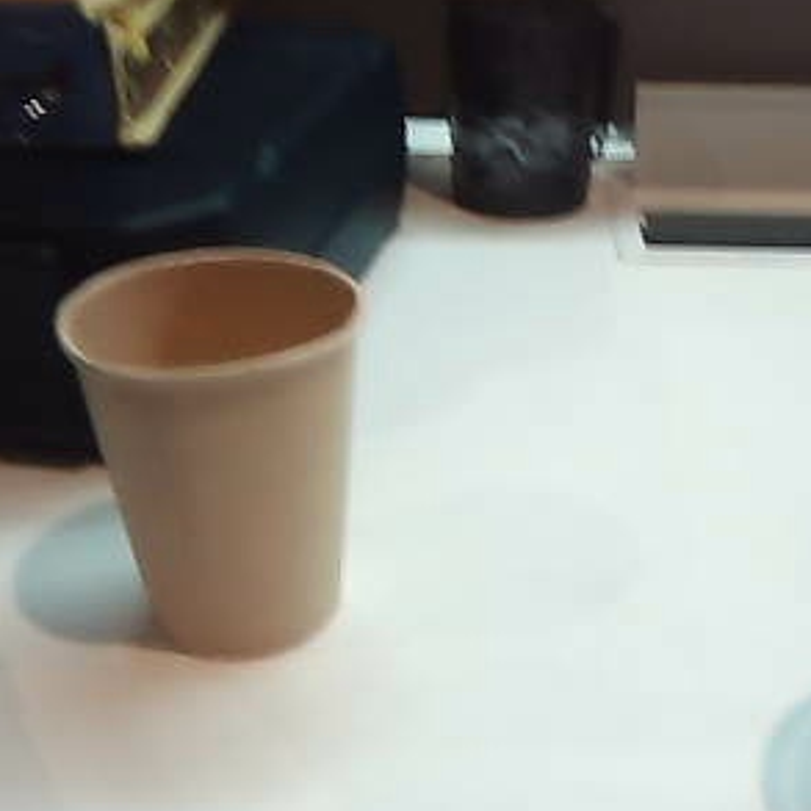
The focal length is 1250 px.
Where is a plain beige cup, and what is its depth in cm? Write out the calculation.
Pixel: (170, 330)
Opposite edges: (207, 250), (207, 654)
Size in pixels = 654 - 250 = 404 px
True size ≈ 11.1 cm
Depth = focal length · true size / size in pixels = 1250 · 11.1 / 404 = 34.3 cm
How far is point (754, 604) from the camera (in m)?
0.375
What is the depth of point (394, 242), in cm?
61.8
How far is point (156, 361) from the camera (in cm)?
34.9
